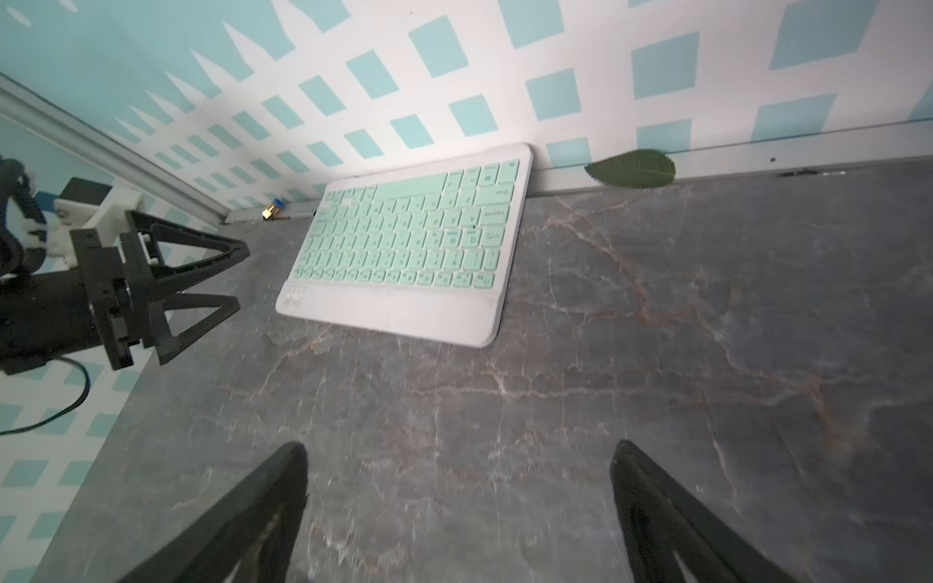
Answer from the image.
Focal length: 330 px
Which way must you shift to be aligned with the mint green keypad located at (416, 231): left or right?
left

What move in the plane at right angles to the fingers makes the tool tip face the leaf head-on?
right 12.2 centimeters, then up 5.3 centimeters

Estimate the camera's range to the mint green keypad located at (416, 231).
~28.5 centimeters

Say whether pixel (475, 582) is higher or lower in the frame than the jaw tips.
lower

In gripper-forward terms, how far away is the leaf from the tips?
~17.0 centimeters

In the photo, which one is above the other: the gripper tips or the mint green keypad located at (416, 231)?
the mint green keypad located at (416, 231)

